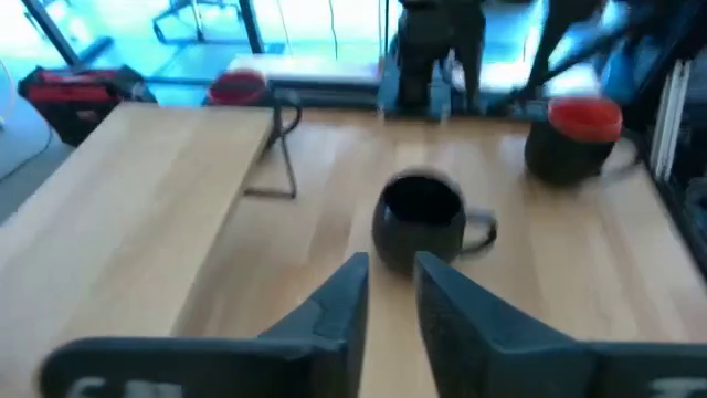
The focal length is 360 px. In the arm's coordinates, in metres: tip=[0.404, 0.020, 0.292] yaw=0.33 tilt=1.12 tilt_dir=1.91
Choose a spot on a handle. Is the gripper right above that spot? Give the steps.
Handle: pixel (477, 216)
Going straight down, the gripper lands: below the picture
Gap right in the picture ≈ 0.150 m
Gap up in the picture ≈ 0.265 m
Picture right, in the arm's axes = (cos(yaw), sin(yaw)) = (cos(0.33), sin(0.33)) = (0.946, 0.324)
Picture up, in the arm's axes = (-sin(yaw), cos(yaw)) = (-0.324, 0.946)
Move = gap right × picture right + gap up × picture up = 0.150 × (0.946, 0.324) + 0.265 × (-0.324, 0.946) = (0.056, 0.299) m
Goal = tip + move = (0.404, 0.020) + (0.056, 0.299) = (0.460, 0.319) m
Distance to move = √(0.056² + 0.299²) = 0.304 m
Lined up (within 0.02 m)? 0.304 ≥ 0.02, so no
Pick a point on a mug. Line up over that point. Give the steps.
Mug: pixel (570, 143)
Going straight down, the gripper lands: below the picture
Gap right in the picture ≈ 0.255 m
Gap up in the picture ≈ 0.303 m
Picture right, in the arm's axes = (cos(yaw), sin(yaw)) = (cos(0.33), sin(0.33)) = (0.946, 0.324)
Picture up, in the arm's axes = (-sin(yaw), cos(yaw)) = (-0.324, 0.946)
Move = gap right × picture right + gap up × picture up = 0.255 × (0.946, 0.324) + 0.303 × (-0.324, 0.946) = (0.143, 0.369) m
Goal = tip + move = (0.404, 0.020) + (0.143, 0.369) = (0.547, 0.389) m
Distance to move = √(0.143² + 0.369²) = 0.396 m
Lined up to begin with (within 0.02 m)? 0.396 ≥ 0.02, so no
